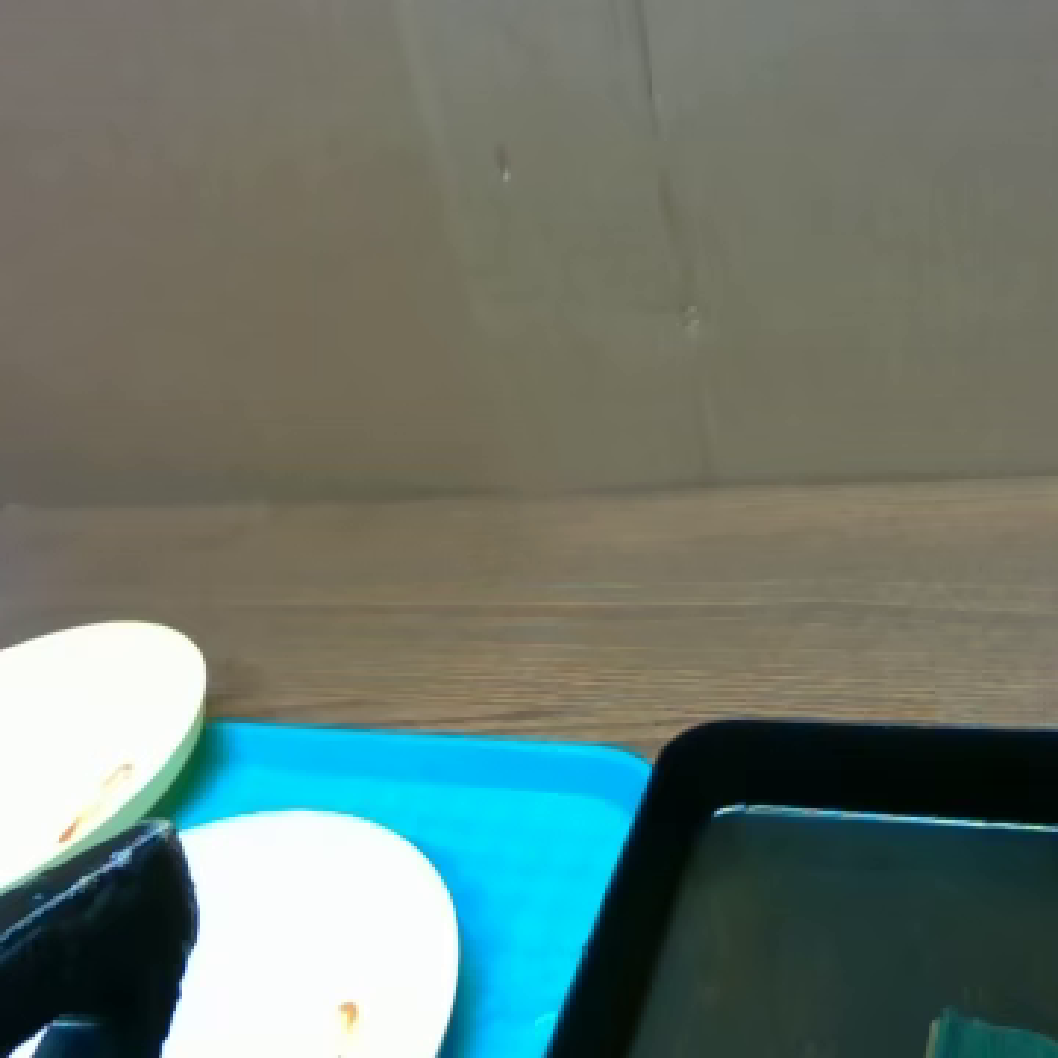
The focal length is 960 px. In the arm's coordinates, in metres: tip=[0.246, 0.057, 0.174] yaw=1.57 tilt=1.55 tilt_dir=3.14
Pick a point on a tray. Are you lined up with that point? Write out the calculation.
Tray: at (512, 809)
Going straight down, the gripper lands: below the image
Offset right in the image ≈ -0.082 m
Offset up in the image ≈ 0.225 m
Image right, in the arm's axes = (cos(yaw), sin(yaw)) = (cos(1.57), sin(1.57)) = (0.001, 1.000)
Image up, in the arm's axes = (-sin(yaw), cos(yaw)) = (-1.000, 0.001)
Move = offset right × image right + offset up × image up = -0.082 × (0.001, 1.000) + 0.225 × (-1.000, 0.001) = (-0.225, -0.082) m
Target = tip + move = (0.246, 0.057) + (-0.225, -0.082) = (0.021, -0.025) m
Length of the move = √((-0.225)² + (-0.082)²) = 0.239 m
Lined up (within 0.02 m)? 0.239 ≥ 0.02, so no
